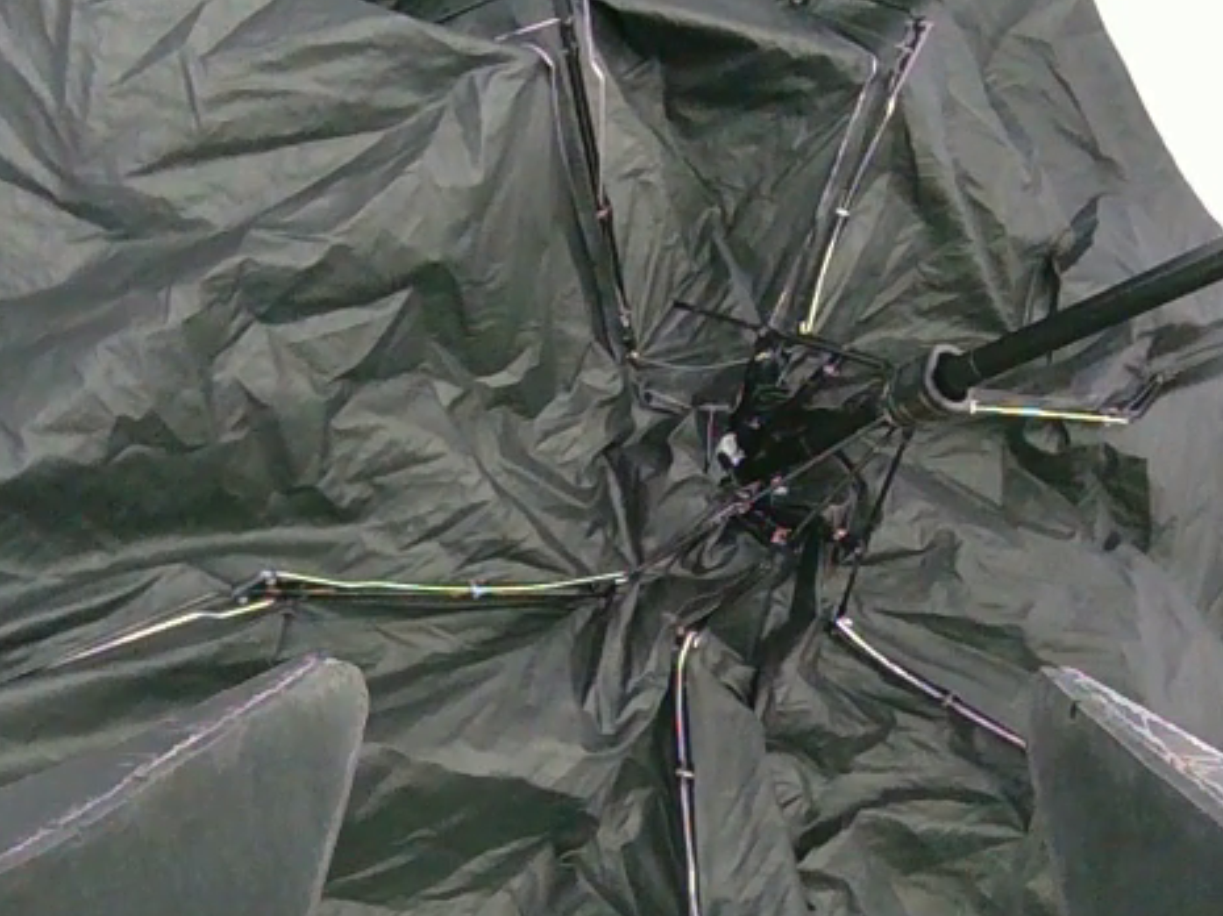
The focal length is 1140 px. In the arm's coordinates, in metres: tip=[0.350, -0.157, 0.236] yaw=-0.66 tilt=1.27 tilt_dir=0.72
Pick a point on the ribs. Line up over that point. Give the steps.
Ribs: pixel (435, 585)
Going straight down, the gripper lands at: (306, 823)
Error right in the picture ≈ 0.030 m
Error up in the picture ≈ 0.077 m
Picture right, in the arm's axes = (cos(yaw), sin(yaw)) = (cos(-0.66), sin(-0.66)) = (0.790, -0.613)
Picture up, in the arm's axes = (-sin(yaw), cos(yaw)) = (0.613, 0.790)
Move = error right × picture right + error up × picture up = 0.030 × (0.790, -0.613) + 0.077 × (0.613, 0.790) = (0.071, 0.042) m
Goal = tip + move = (0.350, -0.157) + (0.071, 0.042) = (0.421, -0.115) m
Distance to move = √(0.071² + 0.042²) = 0.082 m
Lined up before moving (within 0.02 m)? 0.082 ≥ 0.02, so no
